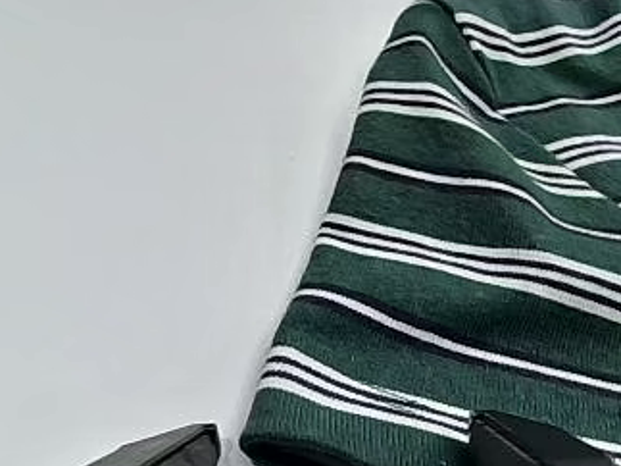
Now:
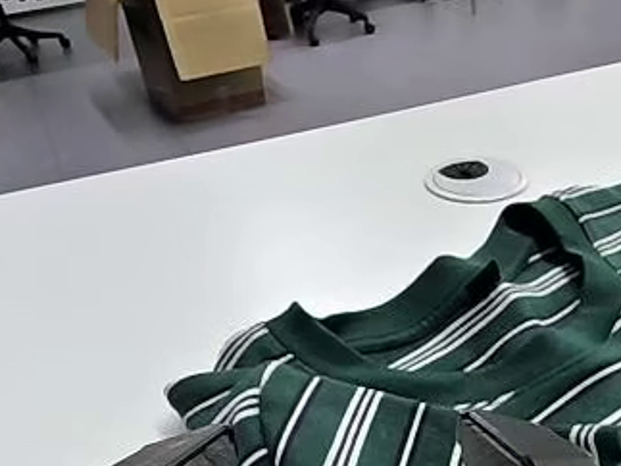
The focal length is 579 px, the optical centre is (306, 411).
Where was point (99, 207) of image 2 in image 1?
out of view
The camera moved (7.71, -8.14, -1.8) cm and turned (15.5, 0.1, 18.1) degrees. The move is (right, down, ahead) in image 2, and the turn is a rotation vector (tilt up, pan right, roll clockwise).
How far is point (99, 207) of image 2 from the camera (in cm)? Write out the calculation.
Match in image 1: out of view, so can't triangulate
Depth ≈ 40.8 cm
